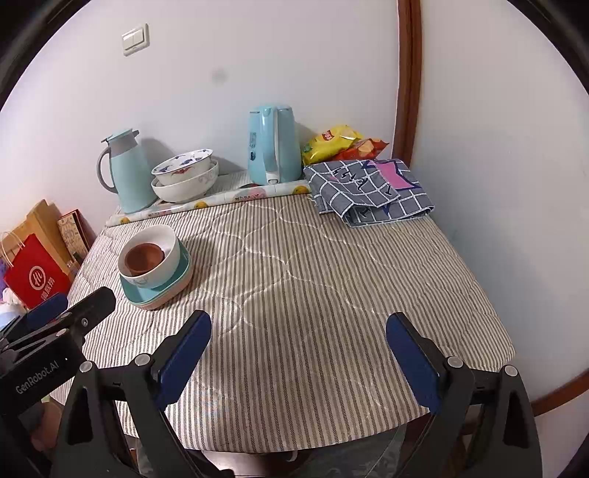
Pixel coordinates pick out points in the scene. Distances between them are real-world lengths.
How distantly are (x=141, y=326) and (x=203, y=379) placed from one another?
0.15 m

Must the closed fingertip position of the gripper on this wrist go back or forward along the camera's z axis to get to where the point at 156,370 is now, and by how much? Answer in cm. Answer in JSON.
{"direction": "back", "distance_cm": 6.6}

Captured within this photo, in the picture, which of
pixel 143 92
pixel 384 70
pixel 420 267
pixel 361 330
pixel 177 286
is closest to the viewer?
pixel 361 330

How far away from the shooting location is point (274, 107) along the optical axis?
0.42 metres

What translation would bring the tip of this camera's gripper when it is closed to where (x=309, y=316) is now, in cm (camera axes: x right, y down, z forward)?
(1.3, 5.7, 18.6)

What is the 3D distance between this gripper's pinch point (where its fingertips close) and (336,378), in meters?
0.18

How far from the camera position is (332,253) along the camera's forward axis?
405 mm

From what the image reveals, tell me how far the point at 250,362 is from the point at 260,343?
0.097ft

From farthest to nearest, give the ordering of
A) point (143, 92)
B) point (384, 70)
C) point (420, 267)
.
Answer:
1. point (384, 70)
2. point (143, 92)
3. point (420, 267)

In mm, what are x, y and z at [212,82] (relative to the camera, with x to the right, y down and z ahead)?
(-244, -475, 476)

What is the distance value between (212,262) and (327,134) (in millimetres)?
476

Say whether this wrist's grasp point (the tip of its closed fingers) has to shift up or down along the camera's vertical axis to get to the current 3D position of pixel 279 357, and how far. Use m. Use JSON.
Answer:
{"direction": "down", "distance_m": 0.102}

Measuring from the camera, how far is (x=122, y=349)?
259mm

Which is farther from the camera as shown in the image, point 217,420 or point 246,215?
point 246,215

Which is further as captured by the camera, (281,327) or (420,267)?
(420,267)

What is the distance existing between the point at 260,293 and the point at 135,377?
29.0 centimetres

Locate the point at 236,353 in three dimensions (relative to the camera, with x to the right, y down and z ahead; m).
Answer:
(-0.085, 0.138, 0.276)

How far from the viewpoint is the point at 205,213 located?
512 millimetres

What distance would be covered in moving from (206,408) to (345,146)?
25.15 inches

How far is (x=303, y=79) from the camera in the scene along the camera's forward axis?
51.6 cm

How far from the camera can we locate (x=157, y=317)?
1.015 ft

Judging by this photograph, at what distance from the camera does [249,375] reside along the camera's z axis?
253mm

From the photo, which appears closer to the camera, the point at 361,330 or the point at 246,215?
the point at 361,330

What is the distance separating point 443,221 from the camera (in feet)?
1.88

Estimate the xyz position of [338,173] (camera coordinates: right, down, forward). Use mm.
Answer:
(92, -180, 500)

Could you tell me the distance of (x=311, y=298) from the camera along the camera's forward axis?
0.34m

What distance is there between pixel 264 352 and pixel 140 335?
0.693 feet
